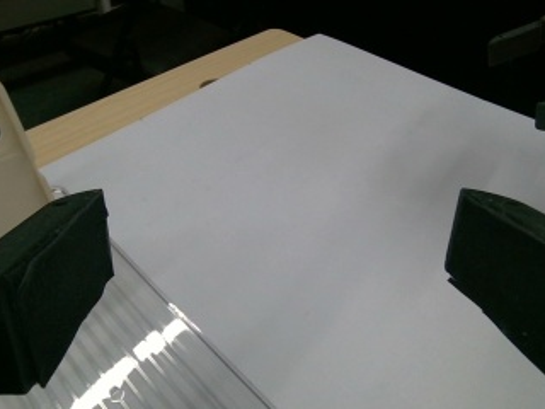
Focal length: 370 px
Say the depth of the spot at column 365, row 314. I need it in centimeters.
30.5 centimeters

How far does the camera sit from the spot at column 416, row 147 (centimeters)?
46.8 centimeters

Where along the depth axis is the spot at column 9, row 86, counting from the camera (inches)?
59.0 inches

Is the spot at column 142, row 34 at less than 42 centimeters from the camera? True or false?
false

